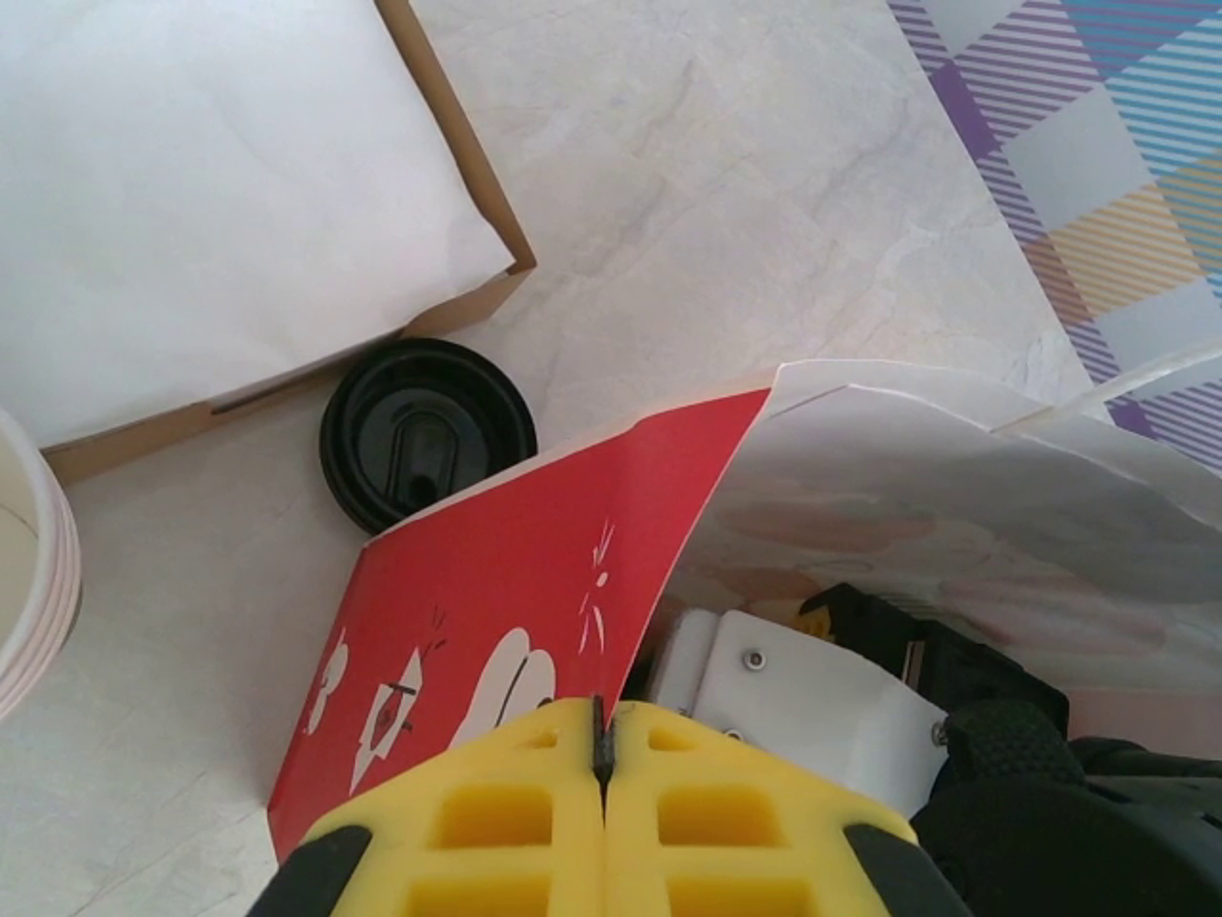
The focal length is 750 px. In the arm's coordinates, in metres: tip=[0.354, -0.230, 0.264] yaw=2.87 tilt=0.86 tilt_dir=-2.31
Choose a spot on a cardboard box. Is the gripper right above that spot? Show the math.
Cardboard box: pixel (79, 459)
Going straight down, the gripper lands at: (381, 711)
Error right in the picture ≈ -0.090 m
Error up in the picture ≈ 0.081 m
Picture right, in the arm's axes = (cos(yaw), sin(yaw)) = (cos(2.87), sin(2.87)) = (-0.963, 0.268)
Picture up, in the arm's axes = (-sin(yaw), cos(yaw)) = (-0.268, -0.963)
Move = error right * picture right + error up * picture up = -0.090 * (-0.963, 0.268) + 0.081 * (-0.268, -0.963) = (0.065, -0.102) m
Target = tip + move = (0.354, -0.230) + (0.065, -0.102) = (0.419, -0.332) m
Distance to move = sqrt(0.065^2 + (-0.102)^2) = 0.121 m
Lined up (within 0.02 m)? 0.121 >= 0.02, so no
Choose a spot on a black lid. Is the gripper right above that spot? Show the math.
Black lid: pixel (422, 421)
Going straight down, the gripper lands at: (381, 711)
Error right in the picture ≈ 0.030 m
Error up in the picture ≈ 0.116 m
Picture right, in the arm's axes = (cos(yaw), sin(yaw)) = (cos(2.87), sin(2.87)) = (-0.963, 0.268)
Picture up, in the arm's axes = (-sin(yaw), cos(yaw)) = (-0.268, -0.963)
Move = error right * picture right + error up * picture up = 0.030 * (-0.963, 0.268) + 0.116 * (-0.268, -0.963) = (-0.060, -0.104) m
Target = tip + move = (0.354, -0.230) + (-0.060, -0.104) = (0.294, -0.334) m
Distance to move = sqrt((-0.060)^2 + (-0.104)^2) = 0.120 m
Lined up (within 0.02 m)? 0.120 >= 0.02, so no
